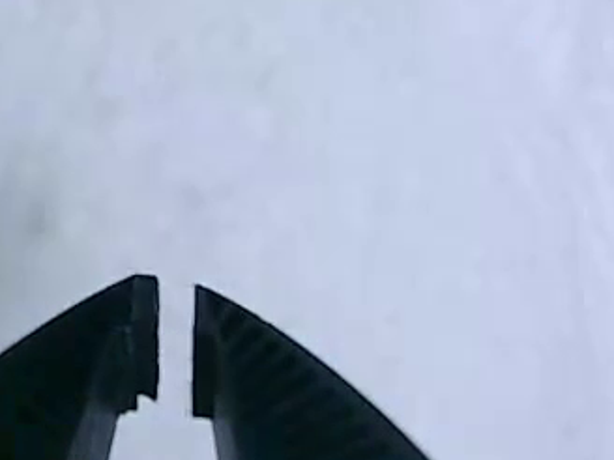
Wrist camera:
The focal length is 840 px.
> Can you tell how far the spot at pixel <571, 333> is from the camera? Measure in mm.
253
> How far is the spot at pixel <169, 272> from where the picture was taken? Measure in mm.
257
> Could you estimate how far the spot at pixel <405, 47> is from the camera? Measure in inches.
10.6
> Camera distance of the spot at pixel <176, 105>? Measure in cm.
26.7
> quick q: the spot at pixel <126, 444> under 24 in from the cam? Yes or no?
Yes
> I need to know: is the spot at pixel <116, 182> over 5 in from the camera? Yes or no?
Yes
